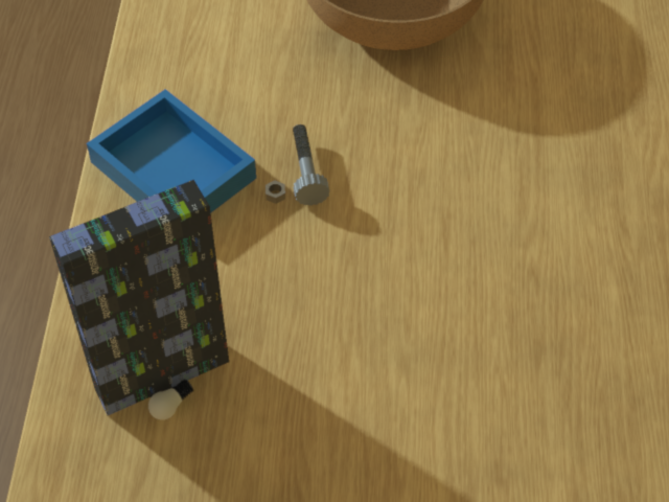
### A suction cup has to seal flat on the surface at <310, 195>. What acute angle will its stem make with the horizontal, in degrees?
0

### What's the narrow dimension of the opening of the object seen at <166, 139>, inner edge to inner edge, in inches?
2.9

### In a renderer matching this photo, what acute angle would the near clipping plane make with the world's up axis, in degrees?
54

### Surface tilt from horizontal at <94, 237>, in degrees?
0

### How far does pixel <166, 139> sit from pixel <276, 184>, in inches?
4.2

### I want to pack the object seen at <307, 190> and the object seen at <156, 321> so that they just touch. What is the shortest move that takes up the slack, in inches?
5.5

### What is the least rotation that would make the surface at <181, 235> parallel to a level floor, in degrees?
90

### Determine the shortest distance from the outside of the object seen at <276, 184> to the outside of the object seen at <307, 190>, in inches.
0.3

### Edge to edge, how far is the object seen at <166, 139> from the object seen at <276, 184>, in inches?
0.6

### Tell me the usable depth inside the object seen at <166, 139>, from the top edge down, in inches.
0.7

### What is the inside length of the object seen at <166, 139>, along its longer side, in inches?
3.9

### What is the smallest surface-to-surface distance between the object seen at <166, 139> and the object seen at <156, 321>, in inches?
4.0

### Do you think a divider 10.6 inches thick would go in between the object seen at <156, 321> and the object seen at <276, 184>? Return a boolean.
False

